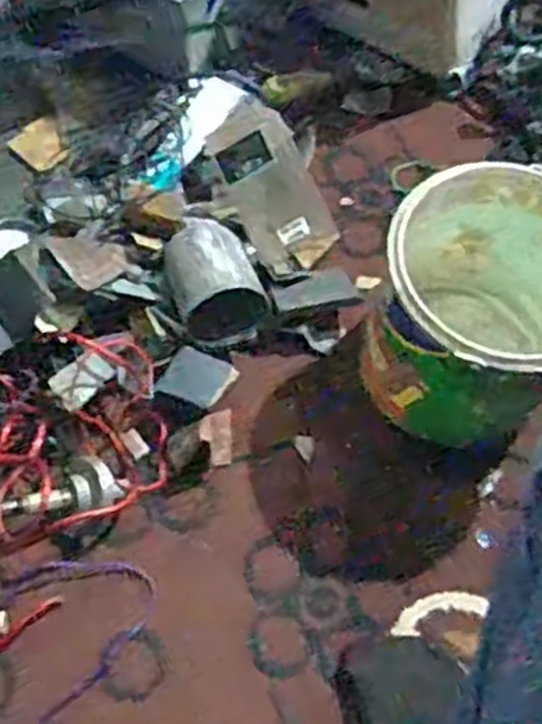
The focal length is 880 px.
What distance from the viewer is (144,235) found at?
0.825 m

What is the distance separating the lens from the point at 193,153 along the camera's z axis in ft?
2.846

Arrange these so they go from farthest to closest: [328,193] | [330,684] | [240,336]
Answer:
[328,193] > [240,336] > [330,684]

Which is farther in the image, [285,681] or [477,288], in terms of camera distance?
[477,288]

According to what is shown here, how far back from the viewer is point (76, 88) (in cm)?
94.4

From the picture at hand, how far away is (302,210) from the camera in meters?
0.857

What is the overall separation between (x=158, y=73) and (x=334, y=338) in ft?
1.160

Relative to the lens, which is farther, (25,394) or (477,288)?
(477,288)

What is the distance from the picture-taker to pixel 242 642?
746 mm

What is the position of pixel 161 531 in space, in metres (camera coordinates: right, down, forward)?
(-0.095, 0.144, 0.767)

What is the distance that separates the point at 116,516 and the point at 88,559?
0.042 m

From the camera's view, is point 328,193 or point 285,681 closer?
point 285,681

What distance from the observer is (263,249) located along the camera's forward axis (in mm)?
880

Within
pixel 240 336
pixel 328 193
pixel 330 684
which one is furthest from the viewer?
pixel 328 193

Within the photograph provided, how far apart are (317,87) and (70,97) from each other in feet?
0.896

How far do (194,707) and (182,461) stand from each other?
0.638 feet

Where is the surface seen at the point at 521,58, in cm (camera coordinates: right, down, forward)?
(26.1, -31.7, 91.2)

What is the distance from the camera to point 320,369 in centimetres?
84.5

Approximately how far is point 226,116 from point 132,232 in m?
0.157

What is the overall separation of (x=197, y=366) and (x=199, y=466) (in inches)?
3.43

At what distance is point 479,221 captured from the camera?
808mm

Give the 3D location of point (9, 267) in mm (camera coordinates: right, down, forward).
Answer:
(-228, -82, 753)

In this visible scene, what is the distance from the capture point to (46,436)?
741 mm
